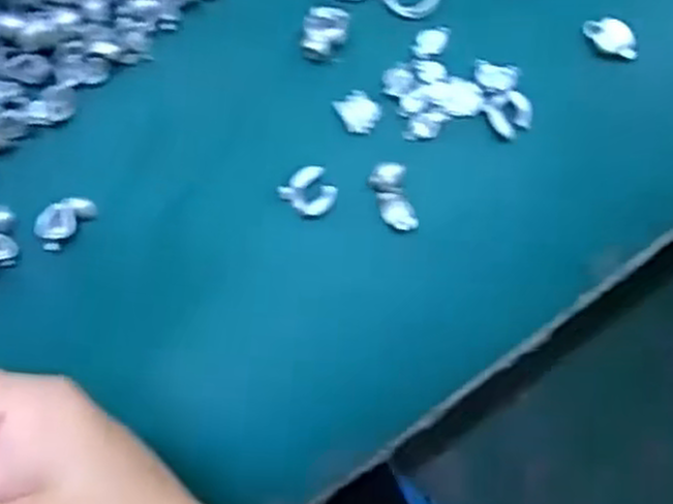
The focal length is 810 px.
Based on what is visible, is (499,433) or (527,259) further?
(499,433)

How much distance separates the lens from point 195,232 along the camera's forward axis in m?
0.284

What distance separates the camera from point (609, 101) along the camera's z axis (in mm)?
293

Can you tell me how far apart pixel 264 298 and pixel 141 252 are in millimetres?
45

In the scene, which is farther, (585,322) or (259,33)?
(585,322)

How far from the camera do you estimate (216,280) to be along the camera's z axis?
284mm

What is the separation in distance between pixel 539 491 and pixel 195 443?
828mm

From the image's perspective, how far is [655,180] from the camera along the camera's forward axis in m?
0.290

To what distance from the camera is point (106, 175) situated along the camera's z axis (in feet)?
0.932

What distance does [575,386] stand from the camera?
1.018m

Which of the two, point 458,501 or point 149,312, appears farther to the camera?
point 458,501

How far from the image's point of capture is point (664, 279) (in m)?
1.001

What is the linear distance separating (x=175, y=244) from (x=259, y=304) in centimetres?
3.6

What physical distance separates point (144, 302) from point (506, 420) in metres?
0.819

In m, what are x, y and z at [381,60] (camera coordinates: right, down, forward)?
(0.016, -0.069, 0.291)

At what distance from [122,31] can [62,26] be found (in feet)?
0.064

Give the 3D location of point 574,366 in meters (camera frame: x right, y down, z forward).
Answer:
(0.301, 0.144, 1.017)

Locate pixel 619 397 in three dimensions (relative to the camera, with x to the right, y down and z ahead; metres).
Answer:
(0.358, 0.183, 1.013)

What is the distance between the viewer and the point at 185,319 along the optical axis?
0.924 ft

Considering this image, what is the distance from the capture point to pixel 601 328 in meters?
1.016

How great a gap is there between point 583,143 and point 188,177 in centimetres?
14.1
